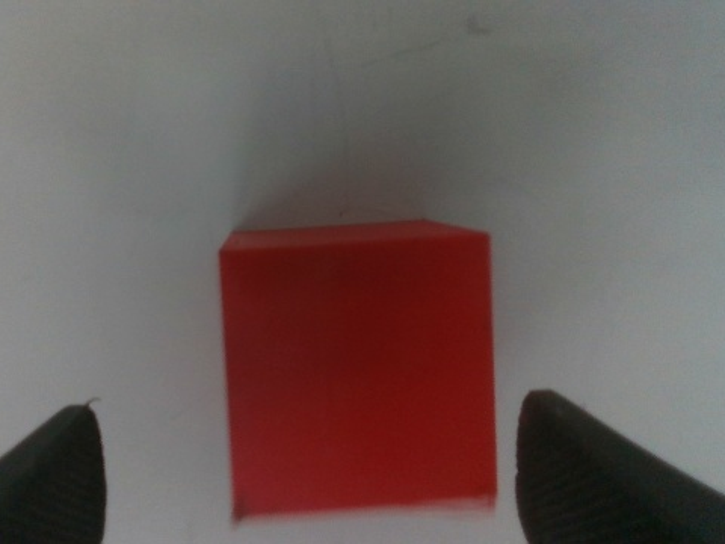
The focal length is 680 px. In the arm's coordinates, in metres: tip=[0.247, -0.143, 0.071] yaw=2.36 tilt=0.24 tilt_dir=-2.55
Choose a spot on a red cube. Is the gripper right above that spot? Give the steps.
Red cube: at (358, 363)
Going straight down, the gripper lands at: (316, 430)
Error right in the image ≈ 0.008 m
Error up in the image ≈ 0.012 m
Image right, in the arm's axes = (cos(yaw), sin(yaw)) = (cos(2.36), sin(2.36)) = (-0.710, 0.704)
Image up, in the arm's axes = (-sin(yaw), cos(yaw)) = (-0.704, -0.710)
Move = error right × image right + error up × image up = 0.008 × (-0.710, 0.704) + 0.012 × (-0.704, -0.710) = (-0.014, -0.003) m
Target = tip + move = (0.247, -0.143) + (-0.014, -0.003) = (0.233, -0.146) m
Length of the move = √((-0.014)² + (-0.003)²) = 0.014 m
Lined up (within 0.02 m)? 0.014 < 0.02, so yes
